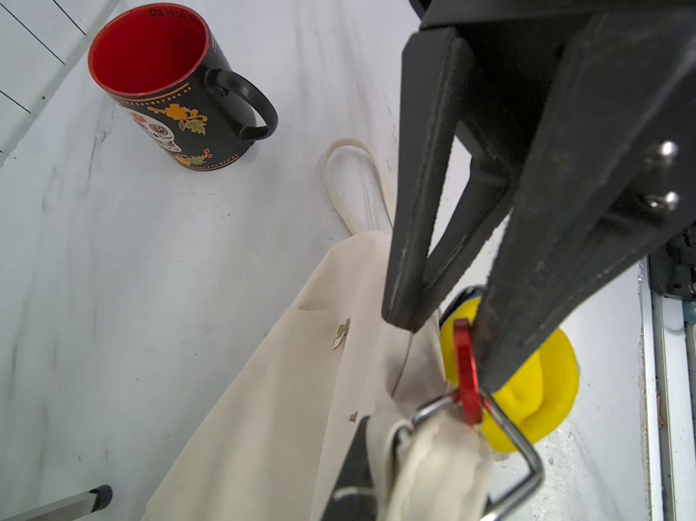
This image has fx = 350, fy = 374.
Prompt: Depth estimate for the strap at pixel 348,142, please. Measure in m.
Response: The depth is 0.39 m.

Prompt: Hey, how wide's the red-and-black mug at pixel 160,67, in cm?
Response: Just about 9 cm.

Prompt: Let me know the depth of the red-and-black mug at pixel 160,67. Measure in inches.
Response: Roughly 13 in from the viewpoint.

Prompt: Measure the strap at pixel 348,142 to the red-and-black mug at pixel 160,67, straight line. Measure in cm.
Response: ~20 cm

